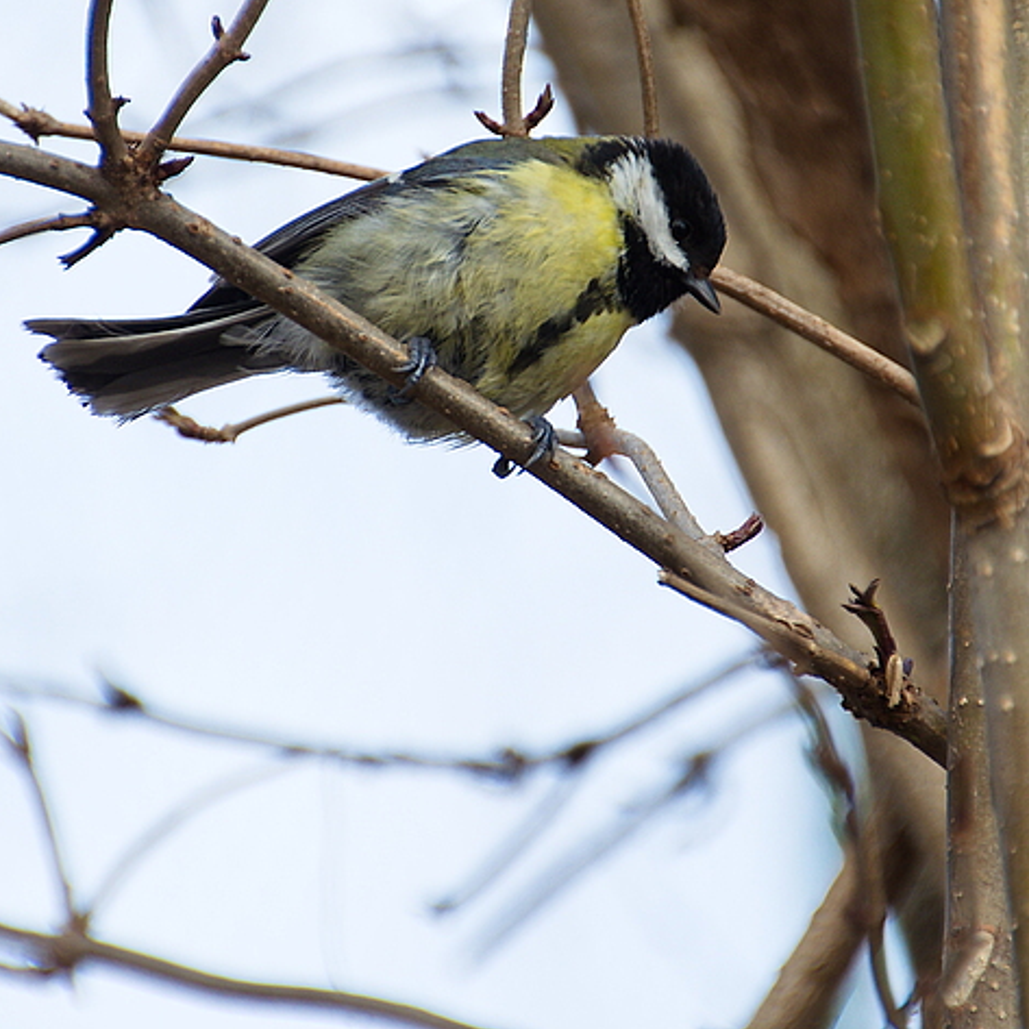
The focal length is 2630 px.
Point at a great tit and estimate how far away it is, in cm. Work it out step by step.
Pixel: (440, 281)
Opposite edges: (62, 373), (721, 216)
Size in pixels = √((721 − 62)² + (373 − 216)²) = 677 px
Physical size ≈ 12.8 cm
Distance from the camera = focal length × physical size ÷ size in pixels = 2630 × 12.8 ÷ 677 = 49.7 cm
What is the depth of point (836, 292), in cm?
54.5
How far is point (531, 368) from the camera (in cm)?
49.0
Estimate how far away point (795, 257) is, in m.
0.544
